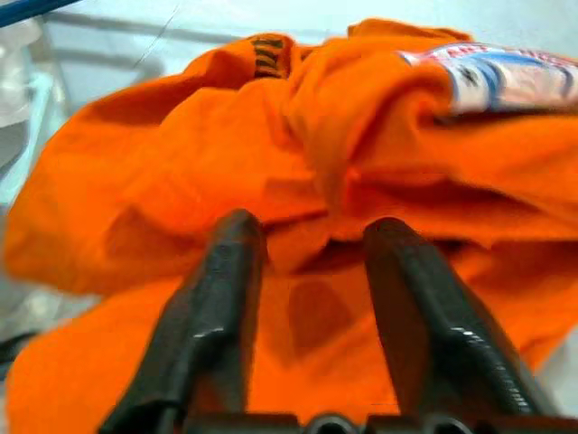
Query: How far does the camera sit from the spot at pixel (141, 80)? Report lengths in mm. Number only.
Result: 210
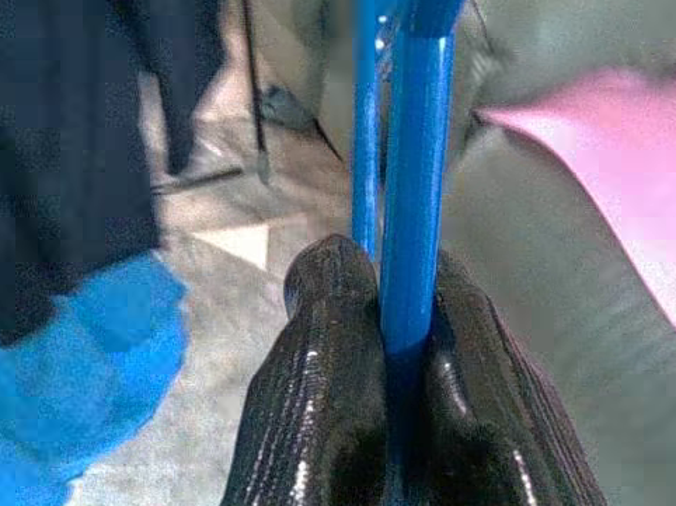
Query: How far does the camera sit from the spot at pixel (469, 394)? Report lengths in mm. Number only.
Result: 63
